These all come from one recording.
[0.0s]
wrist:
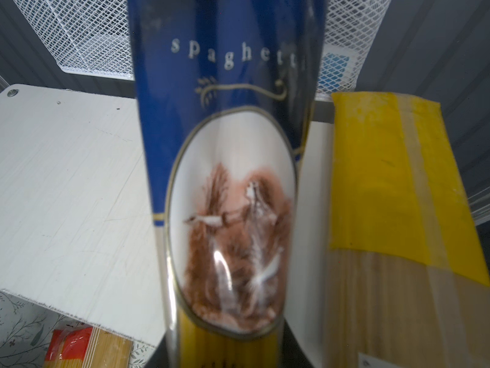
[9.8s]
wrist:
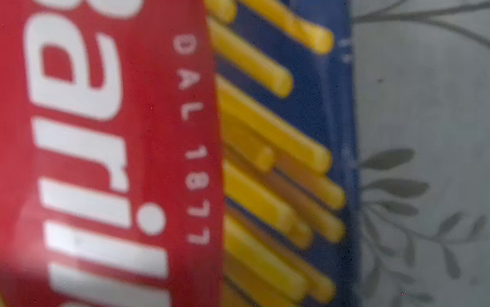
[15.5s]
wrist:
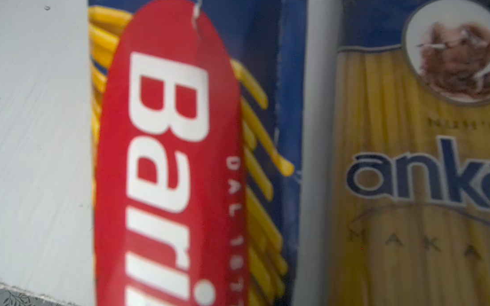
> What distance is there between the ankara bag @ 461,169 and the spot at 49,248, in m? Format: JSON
{"value_m": 0.170}
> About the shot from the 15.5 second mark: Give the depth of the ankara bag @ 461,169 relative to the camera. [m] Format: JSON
{"value_m": 0.114}
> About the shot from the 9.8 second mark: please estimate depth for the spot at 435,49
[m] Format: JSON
{"value_m": 0.094}
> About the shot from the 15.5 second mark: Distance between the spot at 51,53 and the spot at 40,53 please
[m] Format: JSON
{"value_m": 0.009}
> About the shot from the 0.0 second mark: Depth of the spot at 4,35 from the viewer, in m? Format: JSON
{"value_m": 0.386}
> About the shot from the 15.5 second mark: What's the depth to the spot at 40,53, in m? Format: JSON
{"value_m": 0.189}
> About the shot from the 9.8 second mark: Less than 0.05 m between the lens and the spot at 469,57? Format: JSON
{"value": false}
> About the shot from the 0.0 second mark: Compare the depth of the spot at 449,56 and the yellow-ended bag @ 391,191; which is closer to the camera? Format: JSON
{"value": "yellow-ended bag @ 391,191"}
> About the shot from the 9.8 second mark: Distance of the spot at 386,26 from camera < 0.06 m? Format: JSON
{"value": false}
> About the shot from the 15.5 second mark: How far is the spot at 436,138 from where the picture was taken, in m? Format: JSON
{"value_m": 0.120}
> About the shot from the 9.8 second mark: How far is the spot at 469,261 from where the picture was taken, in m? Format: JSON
{"value_m": 0.102}
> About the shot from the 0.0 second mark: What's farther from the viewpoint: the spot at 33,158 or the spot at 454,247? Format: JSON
{"value": "spot at 33,158"}
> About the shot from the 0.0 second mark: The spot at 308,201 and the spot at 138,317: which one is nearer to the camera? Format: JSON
{"value": "spot at 138,317"}
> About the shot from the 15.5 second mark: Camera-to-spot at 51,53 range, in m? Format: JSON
{"value_m": 0.188}
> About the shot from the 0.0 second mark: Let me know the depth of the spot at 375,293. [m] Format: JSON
{"value_m": 0.112}
